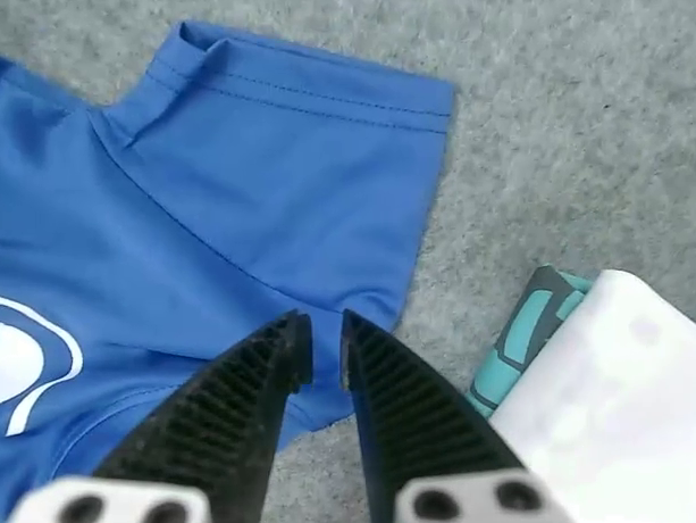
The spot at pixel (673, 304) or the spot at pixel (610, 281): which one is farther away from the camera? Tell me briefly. The farther one is the spot at pixel (673, 304).
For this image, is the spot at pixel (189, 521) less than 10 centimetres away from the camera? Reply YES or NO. YES
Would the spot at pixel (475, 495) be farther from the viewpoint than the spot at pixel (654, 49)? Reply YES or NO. NO
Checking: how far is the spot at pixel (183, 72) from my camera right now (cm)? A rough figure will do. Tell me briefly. Depth: 18 centimetres.
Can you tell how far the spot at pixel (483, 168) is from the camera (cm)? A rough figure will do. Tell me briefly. The depth is 20 centimetres.
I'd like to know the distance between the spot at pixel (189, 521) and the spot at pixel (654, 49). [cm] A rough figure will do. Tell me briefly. About 22 centimetres.
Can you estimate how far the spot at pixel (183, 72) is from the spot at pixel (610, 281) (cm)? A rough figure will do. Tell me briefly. Straight line: 17 centimetres.
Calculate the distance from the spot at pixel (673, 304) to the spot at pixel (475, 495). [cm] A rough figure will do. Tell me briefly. Approximately 20 centimetres.
